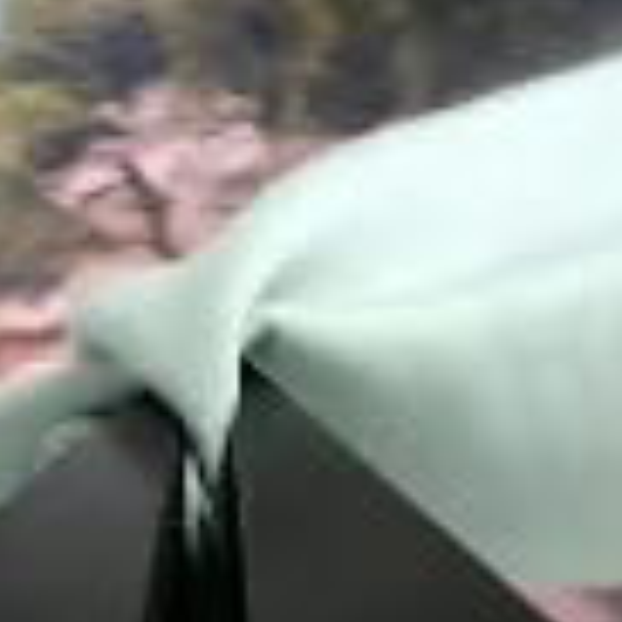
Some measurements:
depth at point (276, 37): 34.2 inches
measured depth of point (461, 78): 36.3 inches
nearer of point (242, 187) and point (440, 30): point (242, 187)
farther of point (386, 64) and point (119, 222): point (386, 64)
